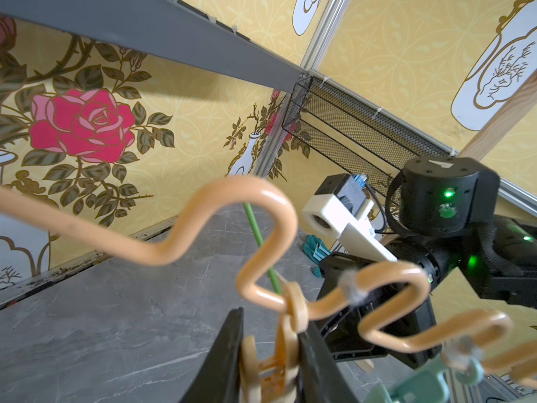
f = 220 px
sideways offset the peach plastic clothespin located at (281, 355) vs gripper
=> 0.2 inches to the right
